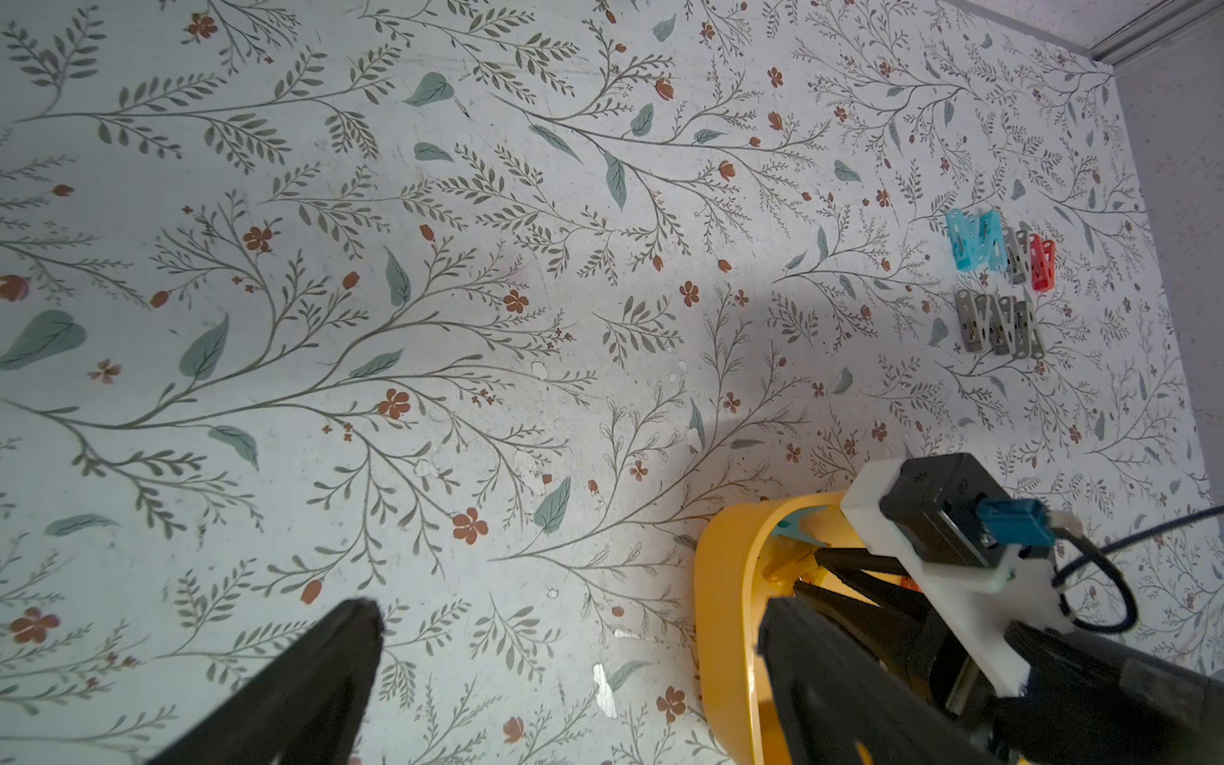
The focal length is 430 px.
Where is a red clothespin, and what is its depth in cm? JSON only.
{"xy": [1039, 245], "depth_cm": 44.6}
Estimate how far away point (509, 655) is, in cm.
24.0
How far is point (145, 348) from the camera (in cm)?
20.5
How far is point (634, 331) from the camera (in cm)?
29.0
